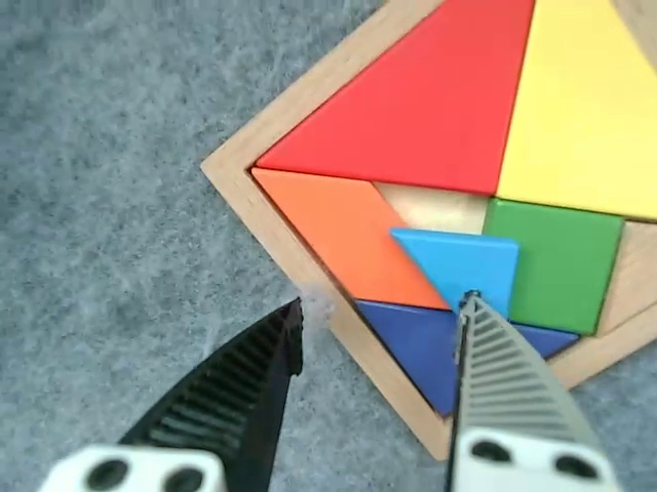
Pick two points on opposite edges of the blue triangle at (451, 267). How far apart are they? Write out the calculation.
Real size ~ 2.0 cm
Opposite edges: (448, 303), (455, 233)
Size in the image = sqrt((455 - 448)**2 + (303 - 233)**2) = 70 px
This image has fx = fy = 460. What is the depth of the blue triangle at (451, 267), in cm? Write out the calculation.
Depth = focal length * real size / size in the image = 460 * 2.0 / 70 = 13.1 cm
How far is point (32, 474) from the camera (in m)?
0.180
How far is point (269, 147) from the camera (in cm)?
13.4
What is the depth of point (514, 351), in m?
0.099
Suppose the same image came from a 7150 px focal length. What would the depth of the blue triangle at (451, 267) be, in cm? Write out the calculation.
Depth = focal length * real size / size in the image = 7150 * 2.0 / 70 = 204.3 cm
